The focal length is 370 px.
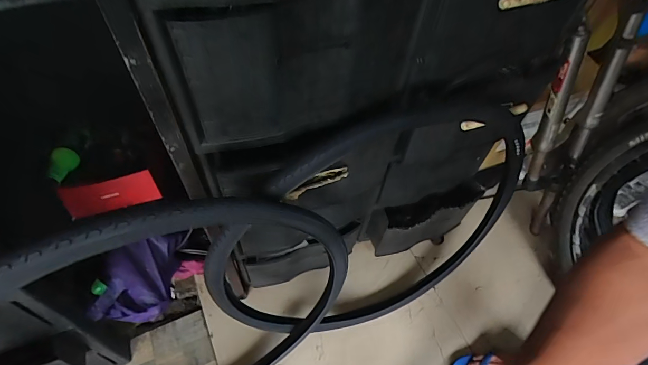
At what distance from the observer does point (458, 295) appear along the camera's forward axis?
3.358 ft

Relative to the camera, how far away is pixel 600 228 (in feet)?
3.41

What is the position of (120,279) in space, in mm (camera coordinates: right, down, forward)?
(-428, 203, 776)

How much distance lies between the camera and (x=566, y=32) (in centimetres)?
64.6

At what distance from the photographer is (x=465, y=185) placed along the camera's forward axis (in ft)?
3.36

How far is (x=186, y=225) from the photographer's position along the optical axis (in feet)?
1.43

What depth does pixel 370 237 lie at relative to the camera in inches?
42.83

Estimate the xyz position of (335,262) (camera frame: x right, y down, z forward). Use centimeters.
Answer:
(2.2, 14.7, 68.0)

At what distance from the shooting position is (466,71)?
0.61 meters

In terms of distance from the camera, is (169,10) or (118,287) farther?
(118,287)

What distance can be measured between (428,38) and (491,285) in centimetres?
78.3

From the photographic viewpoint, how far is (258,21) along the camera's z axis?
37.3 centimetres

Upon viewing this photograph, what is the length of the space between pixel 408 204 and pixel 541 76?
41.6 cm

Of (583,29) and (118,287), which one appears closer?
(583,29)

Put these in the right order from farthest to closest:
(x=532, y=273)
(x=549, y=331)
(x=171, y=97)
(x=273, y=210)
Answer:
(x=532, y=273) → (x=273, y=210) → (x=171, y=97) → (x=549, y=331)

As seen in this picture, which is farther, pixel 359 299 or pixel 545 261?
pixel 545 261

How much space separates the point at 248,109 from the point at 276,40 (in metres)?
0.10

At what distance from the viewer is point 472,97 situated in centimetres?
58.7

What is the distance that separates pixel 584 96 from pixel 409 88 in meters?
0.55

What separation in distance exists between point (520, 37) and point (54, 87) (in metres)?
0.91

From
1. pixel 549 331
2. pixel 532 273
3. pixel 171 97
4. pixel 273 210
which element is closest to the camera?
pixel 549 331

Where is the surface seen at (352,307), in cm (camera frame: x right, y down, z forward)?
(7.6, 33.3, 98.4)

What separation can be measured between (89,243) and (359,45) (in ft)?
1.23
